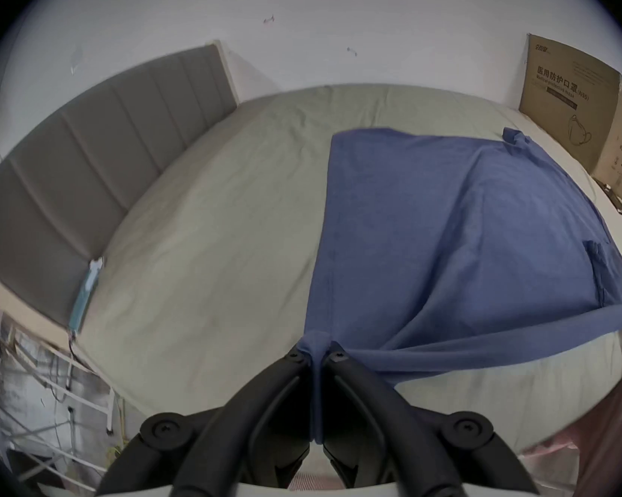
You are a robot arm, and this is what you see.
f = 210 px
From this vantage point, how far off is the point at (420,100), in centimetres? 54.0 cm
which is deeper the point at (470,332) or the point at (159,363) the point at (159,363)
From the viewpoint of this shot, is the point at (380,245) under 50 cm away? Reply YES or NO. YES
